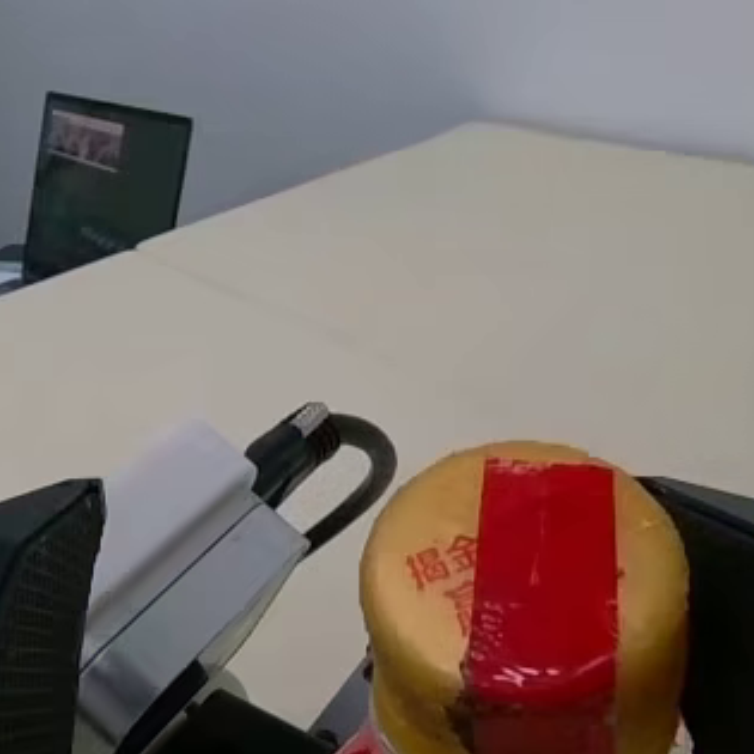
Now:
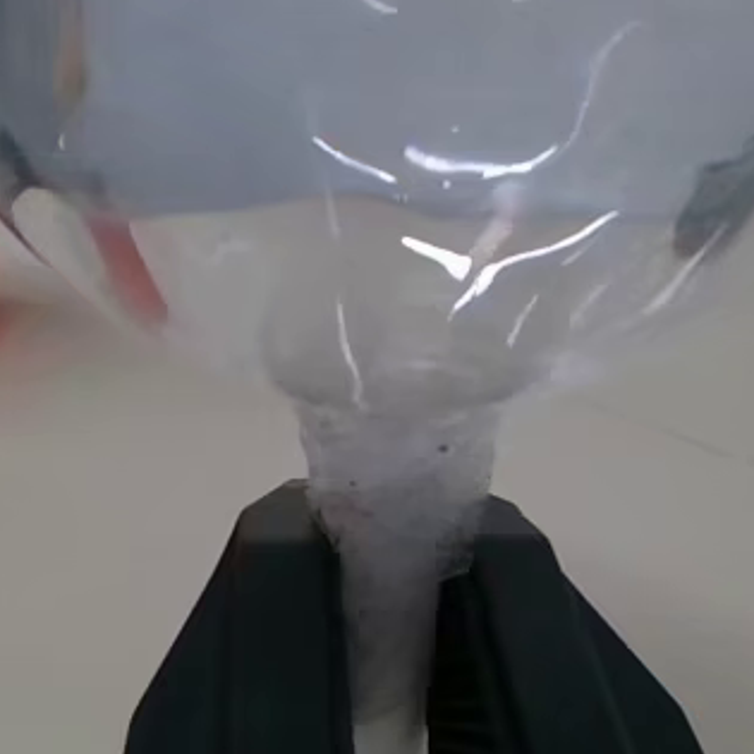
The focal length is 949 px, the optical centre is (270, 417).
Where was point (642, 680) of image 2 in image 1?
on the gripper
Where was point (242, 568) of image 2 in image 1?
on the gripper
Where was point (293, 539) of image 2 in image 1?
on the gripper
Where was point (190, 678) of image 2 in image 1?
on the gripper
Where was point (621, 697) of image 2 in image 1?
on the gripper
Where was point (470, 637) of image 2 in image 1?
on the gripper
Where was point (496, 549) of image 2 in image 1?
on the gripper
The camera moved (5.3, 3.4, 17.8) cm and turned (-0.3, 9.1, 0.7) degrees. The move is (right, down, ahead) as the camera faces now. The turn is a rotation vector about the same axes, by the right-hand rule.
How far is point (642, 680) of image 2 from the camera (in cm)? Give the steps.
Same point in image 1: it moves with the camera, so can't triangulate
Depth by eye ~ 6.6 cm
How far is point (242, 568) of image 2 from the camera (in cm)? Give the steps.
Same point in image 1: it moves with the camera, so can't triangulate
Depth by eye ~ 7.3 cm
